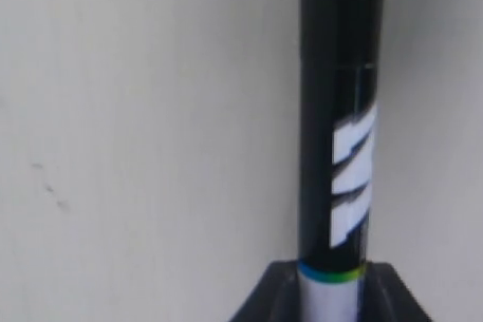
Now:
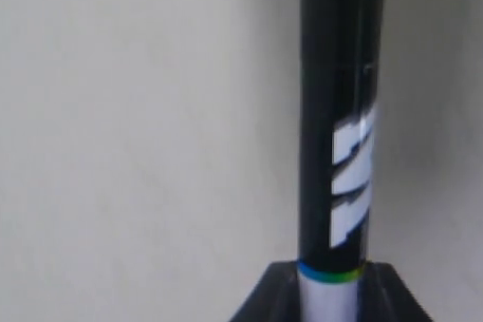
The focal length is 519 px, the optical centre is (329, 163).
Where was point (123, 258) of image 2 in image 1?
out of view
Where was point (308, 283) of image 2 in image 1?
moved
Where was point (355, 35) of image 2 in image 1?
moved
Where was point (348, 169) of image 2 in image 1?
moved
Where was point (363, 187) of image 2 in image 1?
moved
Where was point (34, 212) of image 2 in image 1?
out of view
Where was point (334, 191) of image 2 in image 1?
moved
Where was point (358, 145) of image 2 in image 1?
moved
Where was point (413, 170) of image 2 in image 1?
out of view
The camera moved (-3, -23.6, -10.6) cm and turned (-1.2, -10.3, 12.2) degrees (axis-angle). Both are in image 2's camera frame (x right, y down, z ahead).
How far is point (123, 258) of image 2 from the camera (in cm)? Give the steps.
Match in image 1: out of view, so can't triangulate
Depth ≈ 15.9 cm
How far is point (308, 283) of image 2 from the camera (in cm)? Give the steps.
Match in image 1: it moved, so can't triangulate
Depth ≈ 10.3 cm
